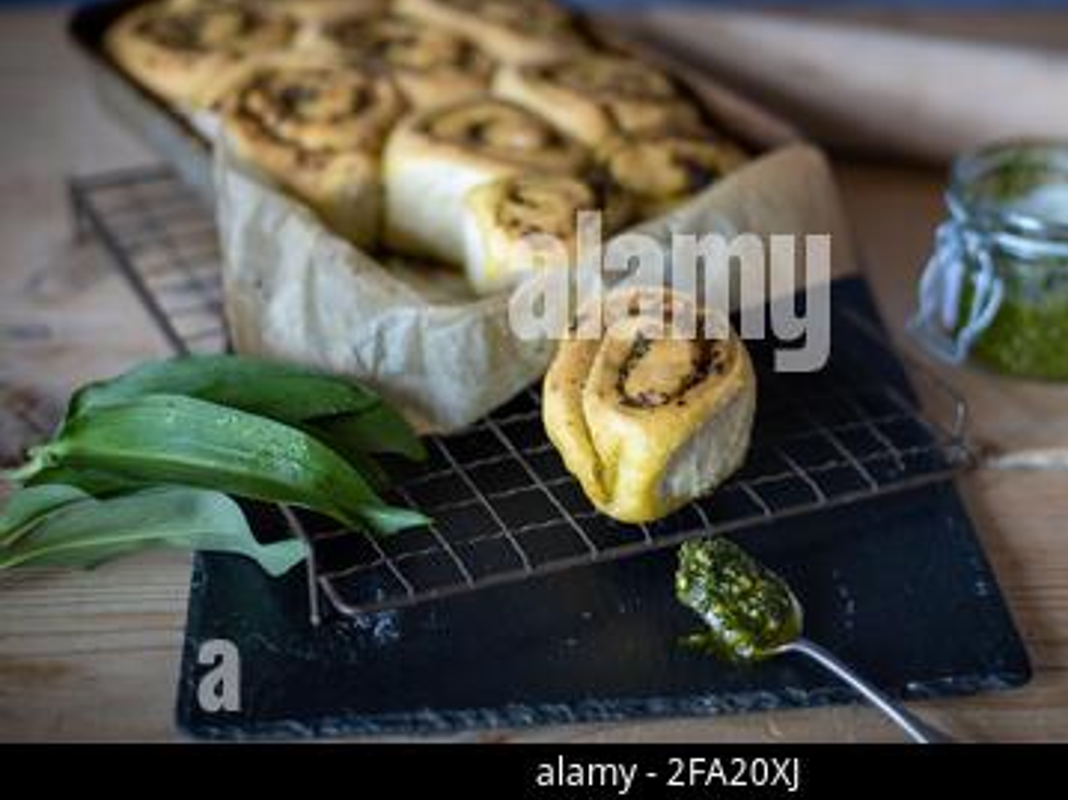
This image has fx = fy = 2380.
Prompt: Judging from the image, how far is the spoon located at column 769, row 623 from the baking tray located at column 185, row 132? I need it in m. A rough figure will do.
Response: 0.34 meters

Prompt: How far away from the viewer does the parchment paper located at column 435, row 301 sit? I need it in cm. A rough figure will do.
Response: 83 centimeters

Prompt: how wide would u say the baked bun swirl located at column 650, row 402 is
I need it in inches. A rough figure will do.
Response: 3 inches

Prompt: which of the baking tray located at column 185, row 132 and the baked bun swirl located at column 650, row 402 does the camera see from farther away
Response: The baking tray

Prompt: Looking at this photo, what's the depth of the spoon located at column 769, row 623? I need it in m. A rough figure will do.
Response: 0.71 meters

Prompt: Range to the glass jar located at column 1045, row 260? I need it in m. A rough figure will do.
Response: 0.84 meters

